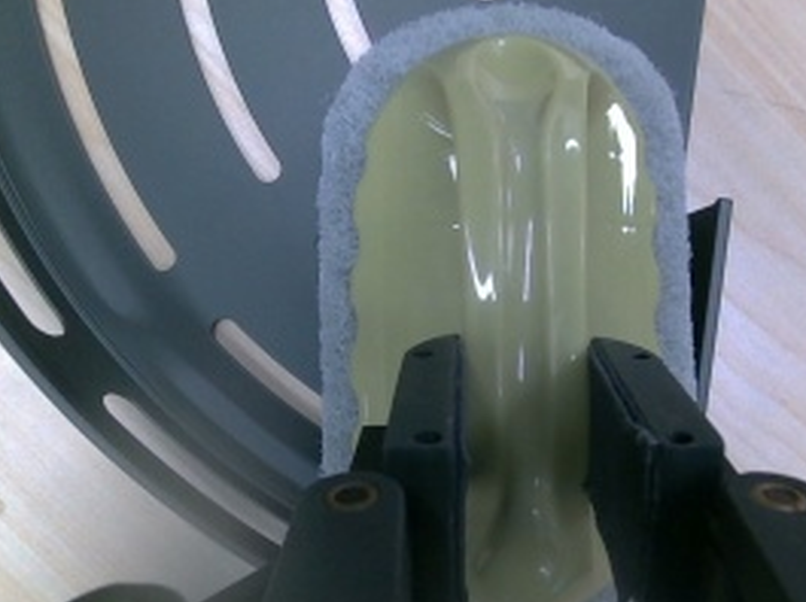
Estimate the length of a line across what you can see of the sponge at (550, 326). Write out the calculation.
Actual size: about 7.4 cm
Edge pixels: (324, 331), (689, 324)
Size in pixels = sqrt((689 - 324)^2 + (331 - 324)^2) = 365 px
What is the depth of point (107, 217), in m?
0.191
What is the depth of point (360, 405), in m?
0.137
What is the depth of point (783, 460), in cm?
20.3
